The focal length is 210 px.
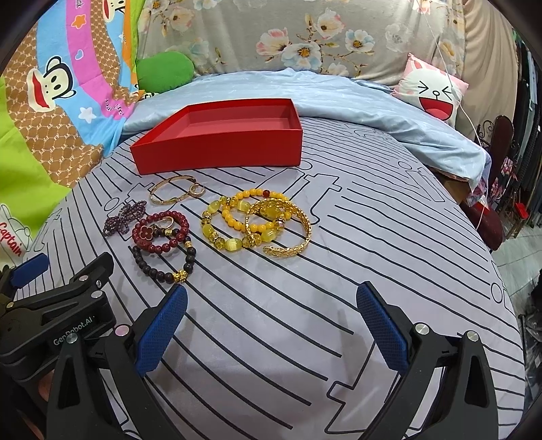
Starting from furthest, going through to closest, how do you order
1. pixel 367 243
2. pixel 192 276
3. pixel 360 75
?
pixel 360 75, pixel 367 243, pixel 192 276

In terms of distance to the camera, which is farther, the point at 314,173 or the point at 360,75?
the point at 360,75

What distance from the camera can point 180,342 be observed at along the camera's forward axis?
0.12 m

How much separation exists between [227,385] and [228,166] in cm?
24.3

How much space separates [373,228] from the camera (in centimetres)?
18.6

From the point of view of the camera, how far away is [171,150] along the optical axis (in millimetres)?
241

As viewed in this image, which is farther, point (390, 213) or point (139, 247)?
point (390, 213)

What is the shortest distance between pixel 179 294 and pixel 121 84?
899 millimetres

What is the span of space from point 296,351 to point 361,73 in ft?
4.42

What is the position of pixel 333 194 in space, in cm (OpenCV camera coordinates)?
(6.8, -3.7, 22.3)

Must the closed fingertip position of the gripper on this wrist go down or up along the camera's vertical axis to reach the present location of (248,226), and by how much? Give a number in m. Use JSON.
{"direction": "up", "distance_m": 0.037}

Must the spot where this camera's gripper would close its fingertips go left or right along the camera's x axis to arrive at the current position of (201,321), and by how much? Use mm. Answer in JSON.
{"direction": "left", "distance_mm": 50}

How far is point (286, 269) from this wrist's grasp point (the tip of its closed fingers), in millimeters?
31

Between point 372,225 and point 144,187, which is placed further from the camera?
point 144,187

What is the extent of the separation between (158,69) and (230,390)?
3.998 feet

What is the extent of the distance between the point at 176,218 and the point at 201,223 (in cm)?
2.8

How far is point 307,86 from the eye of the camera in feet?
2.23

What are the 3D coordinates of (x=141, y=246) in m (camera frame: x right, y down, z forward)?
(-0.117, 0.017, 0.161)

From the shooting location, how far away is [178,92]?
0.67 metres

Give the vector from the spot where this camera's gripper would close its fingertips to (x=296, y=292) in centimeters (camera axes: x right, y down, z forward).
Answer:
(1.6, 1.0, 1.5)

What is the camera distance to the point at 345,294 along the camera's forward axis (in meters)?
0.14

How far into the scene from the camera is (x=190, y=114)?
41.1cm

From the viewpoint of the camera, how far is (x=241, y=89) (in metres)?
0.58

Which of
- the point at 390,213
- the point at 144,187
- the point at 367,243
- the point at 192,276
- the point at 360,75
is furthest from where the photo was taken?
the point at 360,75

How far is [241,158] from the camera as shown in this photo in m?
0.26

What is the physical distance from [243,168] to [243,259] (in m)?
0.14

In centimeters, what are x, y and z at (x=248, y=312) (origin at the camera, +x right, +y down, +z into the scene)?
(-1.6, 5.8, 13.4)
